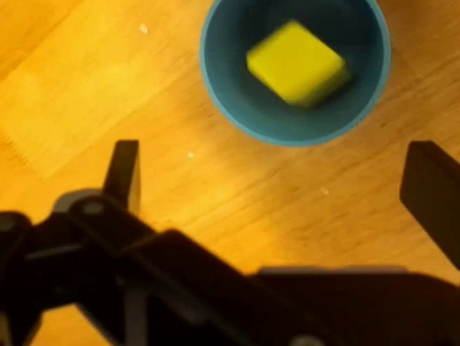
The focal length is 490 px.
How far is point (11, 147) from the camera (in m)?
0.389
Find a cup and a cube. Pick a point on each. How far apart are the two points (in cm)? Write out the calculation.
Cup: at (226, 78), depth ≈ 23.9 cm
Cube: at (295, 60), depth ≈ 23.7 cm
Difference in the image plane ≈ 3.4 cm
Depth difference = 23.9 − 23.7 = 0.2 cm
Total distance = √(difference in the image plane² + depth difference²) = √(3.4² + 0.2²) = 3.4 cm
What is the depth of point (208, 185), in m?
0.333
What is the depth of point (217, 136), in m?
0.320
